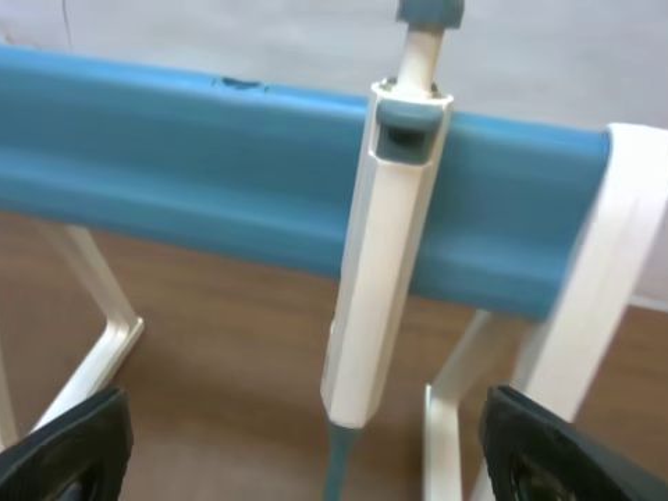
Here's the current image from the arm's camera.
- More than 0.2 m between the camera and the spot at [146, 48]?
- Yes.
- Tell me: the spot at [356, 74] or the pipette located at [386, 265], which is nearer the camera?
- Looking at the spot at [356, 74] and the pipette located at [386, 265], the camera sits closer to the pipette located at [386, 265].
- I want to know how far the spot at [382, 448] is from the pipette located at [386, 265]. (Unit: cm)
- The pipette located at [386, 265] lies at a distance from the spot at [382, 448] of about 25.5 cm.
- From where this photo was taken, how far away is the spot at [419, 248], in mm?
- Along the camera's viewing axis, the spot at [419, 248] is 181 mm out.
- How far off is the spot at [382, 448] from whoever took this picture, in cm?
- The spot at [382, 448] appears at a camera distance of 36.1 cm.
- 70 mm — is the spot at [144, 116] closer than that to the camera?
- No.
